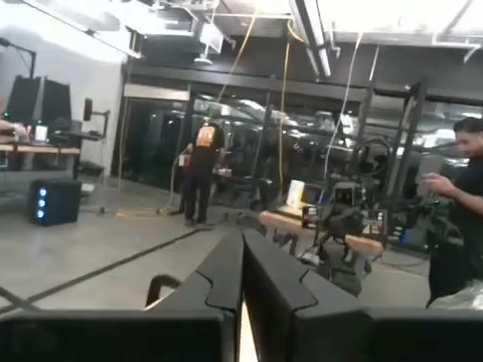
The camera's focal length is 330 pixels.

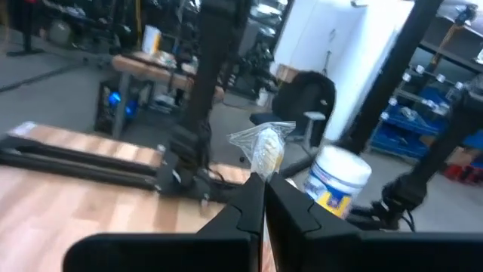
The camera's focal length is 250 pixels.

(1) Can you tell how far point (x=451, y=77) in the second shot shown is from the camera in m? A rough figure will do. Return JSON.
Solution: {"result_m": 4.5}
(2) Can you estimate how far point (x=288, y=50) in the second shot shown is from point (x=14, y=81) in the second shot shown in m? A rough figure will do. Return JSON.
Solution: {"result_m": 4.1}
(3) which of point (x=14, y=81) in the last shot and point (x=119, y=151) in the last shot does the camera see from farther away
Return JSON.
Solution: {"result": "point (x=14, y=81) in the last shot"}
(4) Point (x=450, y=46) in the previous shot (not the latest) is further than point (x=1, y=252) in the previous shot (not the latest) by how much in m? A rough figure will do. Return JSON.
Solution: {"result_m": 2.1}
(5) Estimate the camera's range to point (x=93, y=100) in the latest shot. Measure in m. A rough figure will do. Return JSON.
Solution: {"result_m": 2.8}
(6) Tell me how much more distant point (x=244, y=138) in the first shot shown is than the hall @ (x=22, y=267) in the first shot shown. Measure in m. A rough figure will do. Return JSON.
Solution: {"result_m": 2.9}
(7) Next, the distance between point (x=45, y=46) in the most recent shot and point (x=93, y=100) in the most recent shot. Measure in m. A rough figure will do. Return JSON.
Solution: {"result_m": 1.9}
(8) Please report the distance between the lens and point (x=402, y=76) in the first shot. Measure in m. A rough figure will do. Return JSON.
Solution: {"result_m": 4.8}
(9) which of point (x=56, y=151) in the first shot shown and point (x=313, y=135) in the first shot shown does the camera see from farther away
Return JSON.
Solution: {"result": "point (x=313, y=135) in the first shot shown"}
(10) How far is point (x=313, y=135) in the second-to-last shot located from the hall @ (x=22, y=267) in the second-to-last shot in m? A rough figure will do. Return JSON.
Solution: {"result_m": 4.2}
